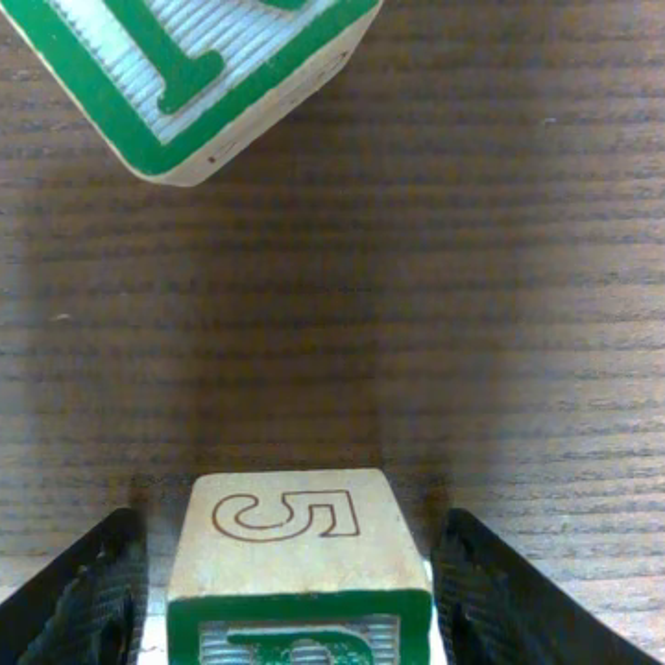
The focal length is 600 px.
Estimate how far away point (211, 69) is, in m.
0.05
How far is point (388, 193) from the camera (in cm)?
8.6
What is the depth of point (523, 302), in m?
0.09
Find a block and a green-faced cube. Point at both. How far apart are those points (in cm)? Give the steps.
Block: pixel (181, 72), depth ~ 5.4 cm
Green-faced cube: pixel (298, 588), depth ~ 6.7 cm
Offset across the image ~ 5.3 cm
Depth offset = 6.7 - 5.4 = 1.3 cm
Distance = sqrt(offset across the image**2 + depth offset**2) = sqrt(5.3**2 + 1.3**2) = 5.5 cm
